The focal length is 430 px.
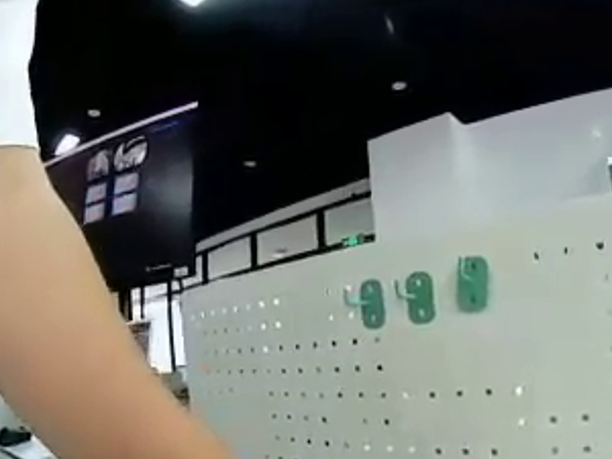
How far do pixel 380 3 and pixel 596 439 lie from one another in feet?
8.025

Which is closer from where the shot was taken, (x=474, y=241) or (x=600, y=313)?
(x=600, y=313)

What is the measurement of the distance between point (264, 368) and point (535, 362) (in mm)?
305

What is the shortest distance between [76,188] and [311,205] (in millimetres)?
3680

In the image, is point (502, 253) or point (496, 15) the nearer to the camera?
point (502, 253)

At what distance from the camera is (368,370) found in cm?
38.3

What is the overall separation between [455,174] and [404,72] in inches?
31.35

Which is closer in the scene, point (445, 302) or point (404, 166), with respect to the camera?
point (445, 302)

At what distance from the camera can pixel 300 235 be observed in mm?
4642

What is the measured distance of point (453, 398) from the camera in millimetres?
321

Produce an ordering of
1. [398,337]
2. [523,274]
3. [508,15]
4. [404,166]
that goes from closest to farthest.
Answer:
[523,274]
[398,337]
[508,15]
[404,166]

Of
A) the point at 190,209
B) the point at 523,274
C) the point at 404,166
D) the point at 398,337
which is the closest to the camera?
the point at 523,274

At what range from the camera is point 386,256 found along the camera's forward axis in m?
0.387

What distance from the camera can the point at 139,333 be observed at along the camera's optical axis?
0.851m

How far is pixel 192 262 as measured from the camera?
764 millimetres

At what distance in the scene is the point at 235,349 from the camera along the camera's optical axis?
52.1 cm

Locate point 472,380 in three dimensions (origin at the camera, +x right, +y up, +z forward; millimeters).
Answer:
(131, -122, 313)

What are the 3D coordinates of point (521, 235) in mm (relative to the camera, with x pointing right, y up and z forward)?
(165, -2, 305)

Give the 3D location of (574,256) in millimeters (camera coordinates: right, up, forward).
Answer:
(195, -16, 273)

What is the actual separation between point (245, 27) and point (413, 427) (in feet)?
8.344

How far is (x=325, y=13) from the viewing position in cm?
230.3

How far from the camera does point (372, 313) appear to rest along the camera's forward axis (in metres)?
0.389

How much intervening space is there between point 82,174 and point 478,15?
87.99 inches
